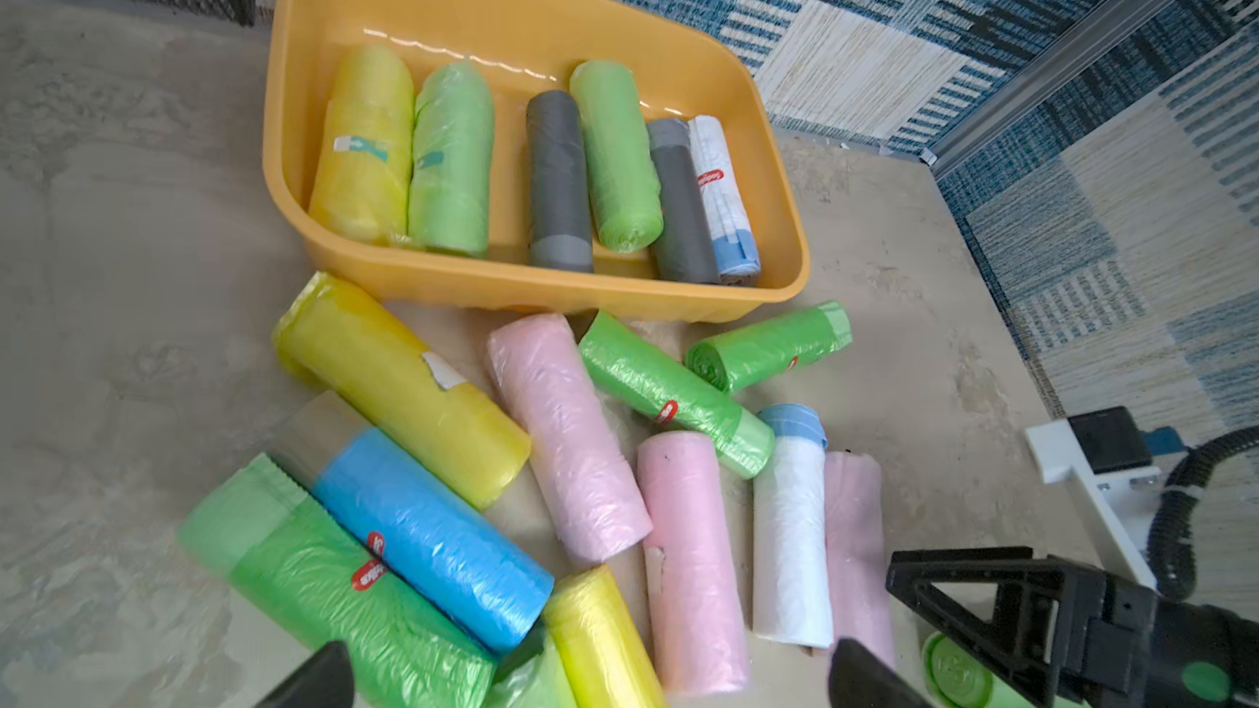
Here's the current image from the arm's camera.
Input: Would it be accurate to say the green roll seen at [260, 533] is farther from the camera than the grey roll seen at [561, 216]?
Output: no
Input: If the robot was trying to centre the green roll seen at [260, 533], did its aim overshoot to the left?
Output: no
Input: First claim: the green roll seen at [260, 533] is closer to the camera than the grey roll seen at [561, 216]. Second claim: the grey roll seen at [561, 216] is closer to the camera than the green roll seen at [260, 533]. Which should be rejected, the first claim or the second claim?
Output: the second claim
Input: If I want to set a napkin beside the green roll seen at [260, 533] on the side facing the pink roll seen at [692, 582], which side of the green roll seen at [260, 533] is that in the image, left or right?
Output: right
